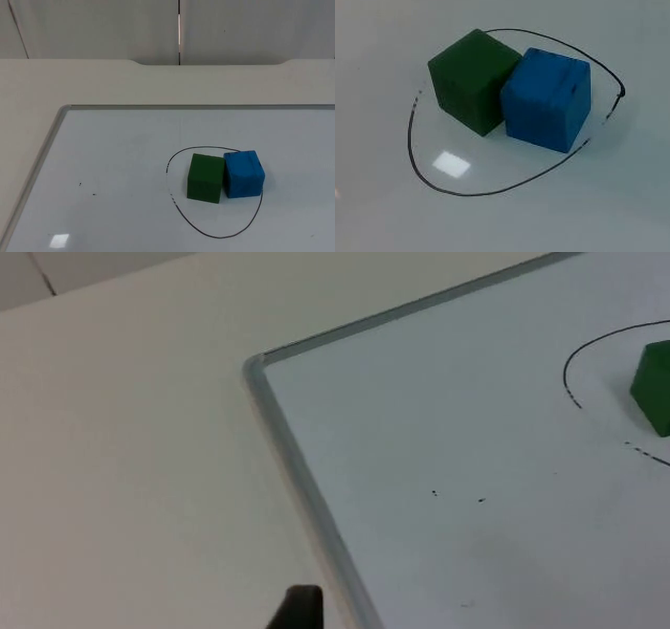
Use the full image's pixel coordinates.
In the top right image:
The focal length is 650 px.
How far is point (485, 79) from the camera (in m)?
0.454
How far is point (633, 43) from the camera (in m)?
0.553
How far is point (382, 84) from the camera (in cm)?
52.2
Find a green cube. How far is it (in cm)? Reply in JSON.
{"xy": [474, 79], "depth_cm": 45.4}
